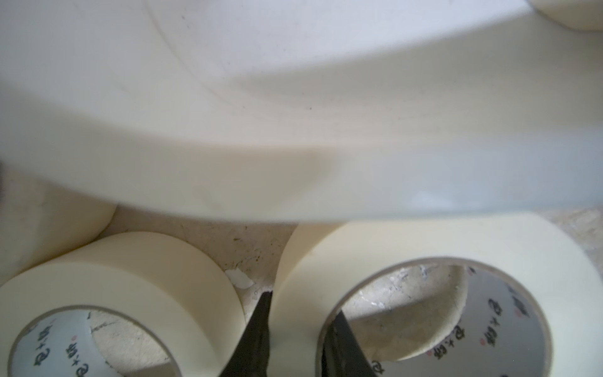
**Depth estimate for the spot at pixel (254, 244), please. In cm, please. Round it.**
The spot at pixel (254, 244) appears at a camera distance of 12cm.

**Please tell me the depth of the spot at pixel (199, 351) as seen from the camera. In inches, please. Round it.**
The range from the camera to the spot at pixel (199, 351) is 4in.

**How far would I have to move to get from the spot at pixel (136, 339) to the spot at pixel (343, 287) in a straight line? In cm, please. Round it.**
In the real scene, the spot at pixel (136, 339) and the spot at pixel (343, 287) are separated by 14cm, point to point.

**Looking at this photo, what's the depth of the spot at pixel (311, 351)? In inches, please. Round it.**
From where the picture was taken, the spot at pixel (311, 351) is about 3in away.

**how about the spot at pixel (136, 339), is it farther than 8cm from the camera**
Yes

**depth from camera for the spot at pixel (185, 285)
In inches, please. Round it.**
From the viewpoint of this photo, the spot at pixel (185, 285) is 4in away.

